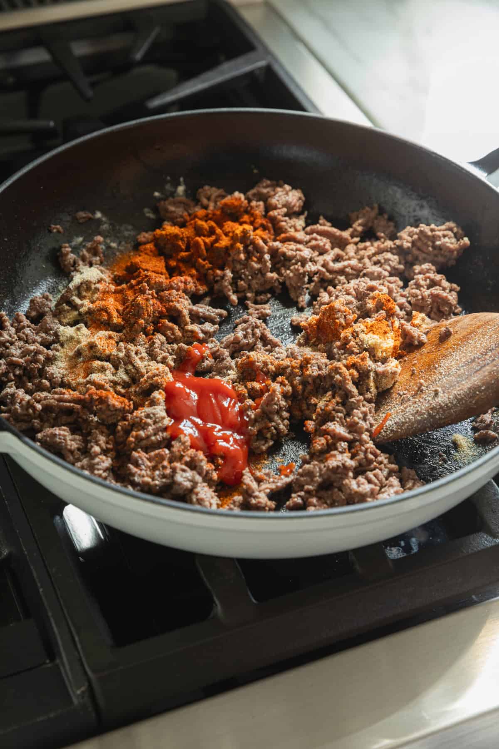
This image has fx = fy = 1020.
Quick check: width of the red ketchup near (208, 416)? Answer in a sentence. The width of the red ketchup near (208, 416) is 40 millimetres.
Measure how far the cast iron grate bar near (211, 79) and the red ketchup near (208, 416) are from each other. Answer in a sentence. The vector from the cast iron grate bar near (211, 79) to the red ketchup near (208, 416) has a length of 271 millimetres.
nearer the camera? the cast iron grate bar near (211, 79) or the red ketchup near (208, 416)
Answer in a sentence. Weighing the cast iron grate bar near (211, 79) against the red ketchup near (208, 416) for camera distance, the nearer is the red ketchup.
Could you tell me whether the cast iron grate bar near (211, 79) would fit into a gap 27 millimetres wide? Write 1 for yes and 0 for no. 1
